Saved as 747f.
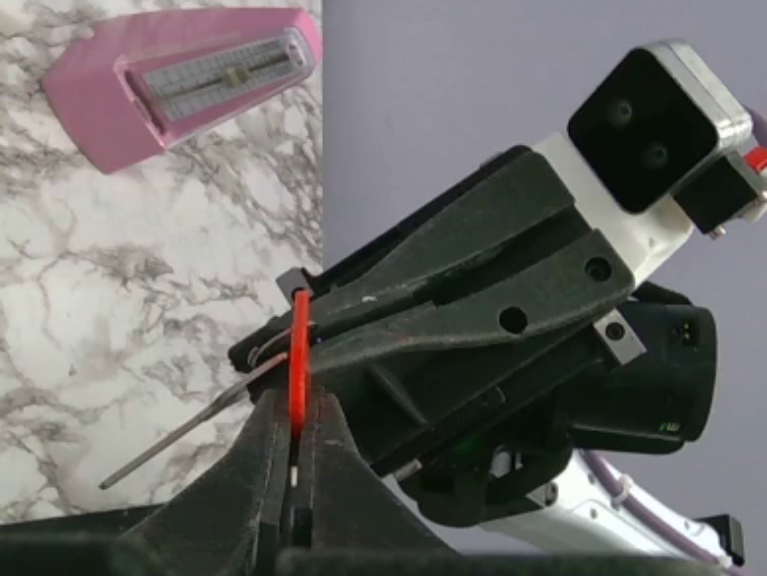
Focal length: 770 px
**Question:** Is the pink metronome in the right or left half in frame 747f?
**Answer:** Left.

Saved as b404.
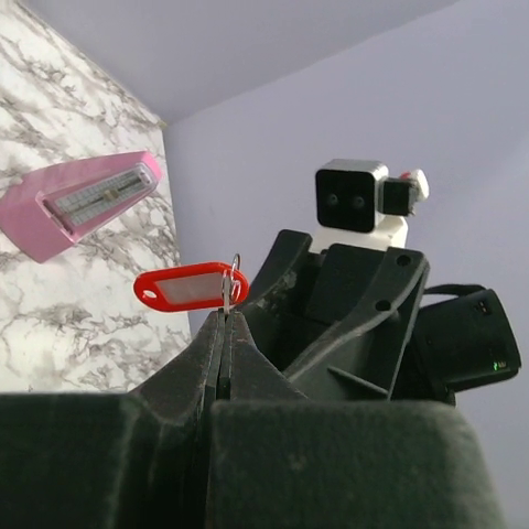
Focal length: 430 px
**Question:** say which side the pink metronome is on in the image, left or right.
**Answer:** Left.

